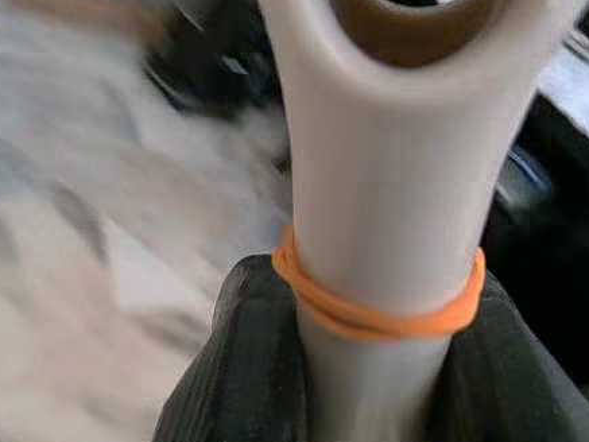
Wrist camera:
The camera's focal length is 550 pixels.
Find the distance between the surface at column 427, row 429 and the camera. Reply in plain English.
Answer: I'd estimate 8.1 centimetres.
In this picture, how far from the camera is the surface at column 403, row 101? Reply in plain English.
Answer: 6.2 centimetres, roughly.
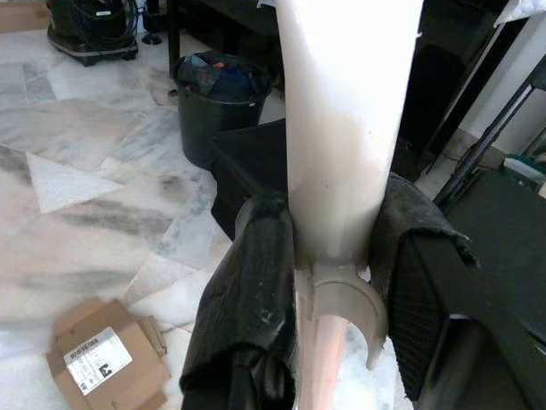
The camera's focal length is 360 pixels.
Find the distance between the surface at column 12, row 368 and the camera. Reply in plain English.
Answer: I'd estimate 69.7 centimetres.
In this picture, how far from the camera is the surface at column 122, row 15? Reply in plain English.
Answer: 140.3 centimetres, roughly.
